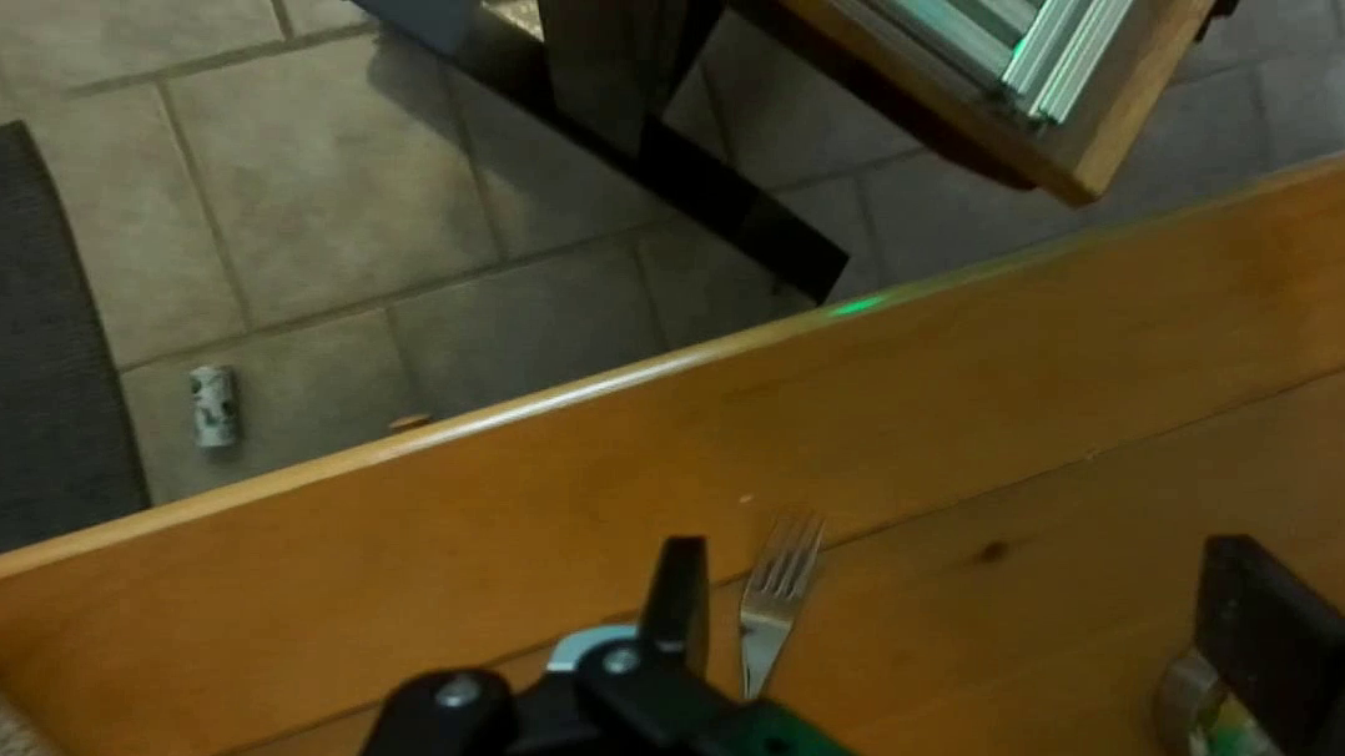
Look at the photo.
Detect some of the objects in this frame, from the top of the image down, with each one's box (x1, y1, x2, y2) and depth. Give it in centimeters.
1. small patterned can: [190, 366, 240, 448], 110.7 cm
2. silver fork: [740, 514, 823, 700], 36.0 cm

